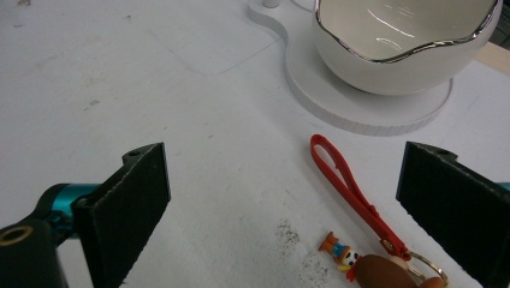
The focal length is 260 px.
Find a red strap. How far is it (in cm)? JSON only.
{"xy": [345, 186], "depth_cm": 20.1}
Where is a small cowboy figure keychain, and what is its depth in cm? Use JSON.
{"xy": [378, 273], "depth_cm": 15.8}
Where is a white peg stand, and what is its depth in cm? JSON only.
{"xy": [366, 113], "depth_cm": 23.3}
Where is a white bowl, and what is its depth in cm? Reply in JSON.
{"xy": [396, 45], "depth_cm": 26.1}
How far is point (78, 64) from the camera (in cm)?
28.8
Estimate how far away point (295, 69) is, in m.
0.260
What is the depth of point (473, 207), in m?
0.069
